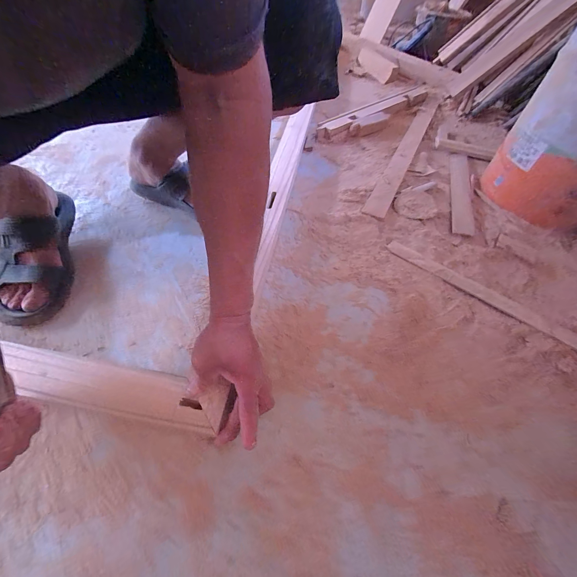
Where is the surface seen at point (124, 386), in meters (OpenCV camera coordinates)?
(-0.209, 0.125, 0.361)

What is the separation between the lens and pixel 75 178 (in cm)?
67.3

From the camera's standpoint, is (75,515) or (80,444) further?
(80,444)

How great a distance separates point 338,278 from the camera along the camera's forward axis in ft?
1.778

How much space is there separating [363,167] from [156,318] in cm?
68.9

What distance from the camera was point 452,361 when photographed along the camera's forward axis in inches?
18.58

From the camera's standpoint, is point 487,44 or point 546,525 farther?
point 487,44

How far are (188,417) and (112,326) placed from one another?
0.212 metres

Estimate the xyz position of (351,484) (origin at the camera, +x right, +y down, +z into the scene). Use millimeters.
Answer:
(78, 241, 347)

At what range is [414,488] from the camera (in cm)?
34.9

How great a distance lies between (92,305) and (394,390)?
0.501m

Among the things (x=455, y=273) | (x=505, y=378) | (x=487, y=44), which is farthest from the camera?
(x=487, y=44)

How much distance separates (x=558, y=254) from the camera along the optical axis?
645 mm

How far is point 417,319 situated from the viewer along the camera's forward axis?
0.501m

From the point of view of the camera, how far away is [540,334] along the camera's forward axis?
1.584 ft

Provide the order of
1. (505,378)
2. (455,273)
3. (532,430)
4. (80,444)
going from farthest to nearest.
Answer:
(455,273), (505,378), (532,430), (80,444)

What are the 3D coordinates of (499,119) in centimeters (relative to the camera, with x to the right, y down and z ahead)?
(83.8, -67.2, 111.9)

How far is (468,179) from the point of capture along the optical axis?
0.780 m

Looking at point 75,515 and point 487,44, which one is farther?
point 487,44

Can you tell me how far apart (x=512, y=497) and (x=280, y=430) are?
0.992 ft

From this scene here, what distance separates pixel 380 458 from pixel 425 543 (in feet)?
0.293

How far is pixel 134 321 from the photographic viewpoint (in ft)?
1.483

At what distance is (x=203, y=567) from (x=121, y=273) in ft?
1.428
